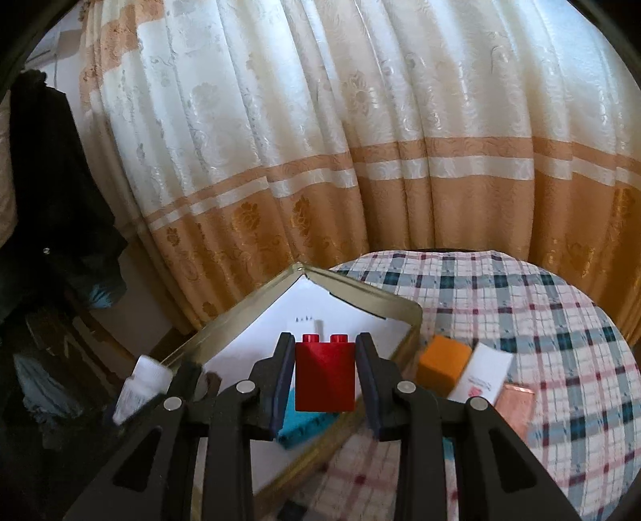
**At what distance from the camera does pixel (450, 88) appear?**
25.1 centimeters

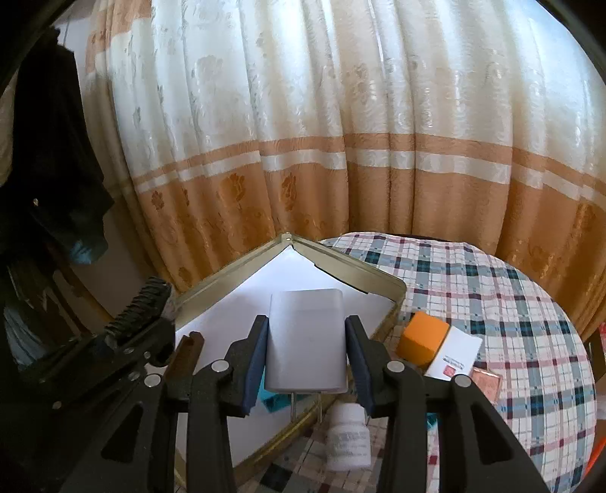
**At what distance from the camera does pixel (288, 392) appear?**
9.5 centimeters

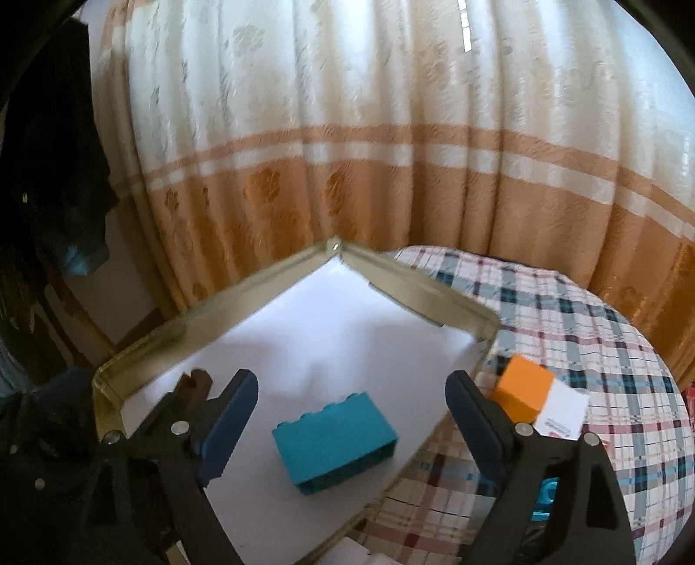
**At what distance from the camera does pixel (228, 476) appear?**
13.5 centimeters

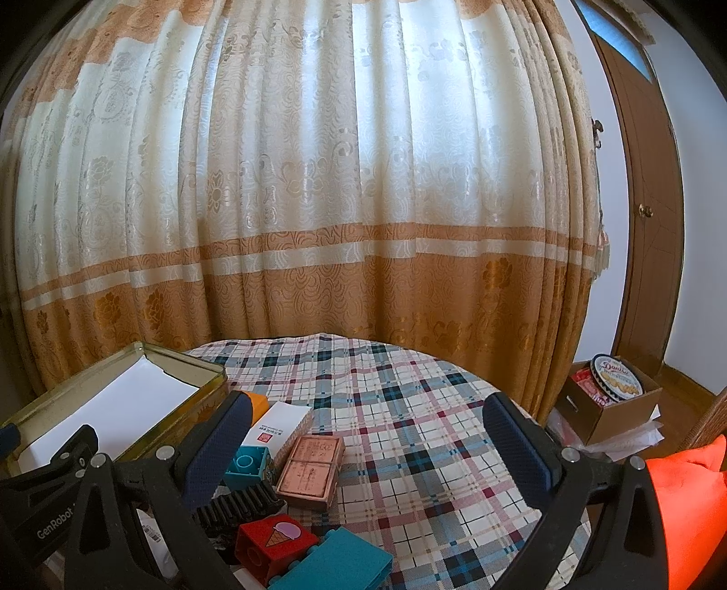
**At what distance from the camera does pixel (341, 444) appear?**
21.9 centimeters

